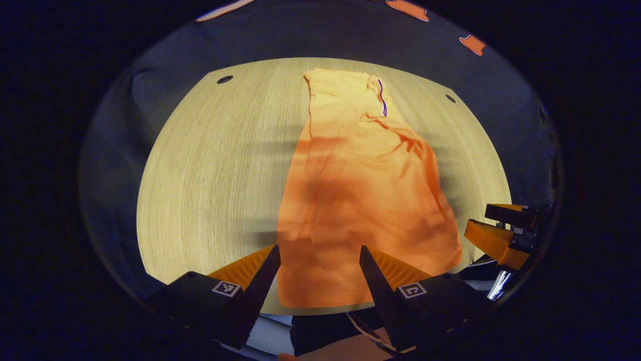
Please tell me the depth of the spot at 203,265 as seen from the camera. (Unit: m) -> I'd estimate 0.177 m.
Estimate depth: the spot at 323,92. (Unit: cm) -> Its depth is about 31.2 cm.
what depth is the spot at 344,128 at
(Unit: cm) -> I'd estimate 26.4 cm.
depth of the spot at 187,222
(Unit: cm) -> It's about 20.2 cm away.
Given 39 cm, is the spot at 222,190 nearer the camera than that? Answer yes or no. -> yes
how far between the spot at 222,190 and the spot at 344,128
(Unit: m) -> About 0.240 m.
